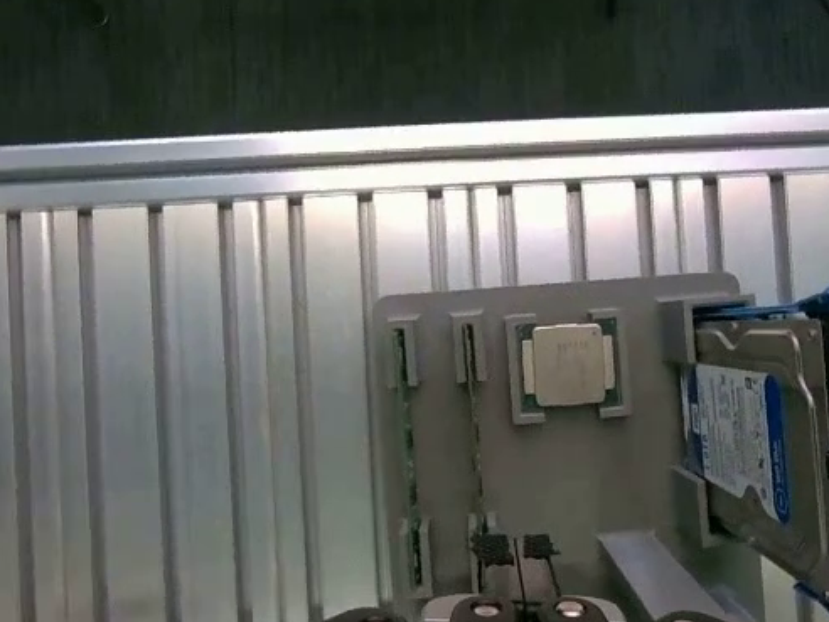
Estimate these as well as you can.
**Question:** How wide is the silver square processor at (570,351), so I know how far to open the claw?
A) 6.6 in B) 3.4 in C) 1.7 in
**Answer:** C

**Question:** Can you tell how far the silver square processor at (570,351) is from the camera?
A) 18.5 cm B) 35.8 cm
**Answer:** B

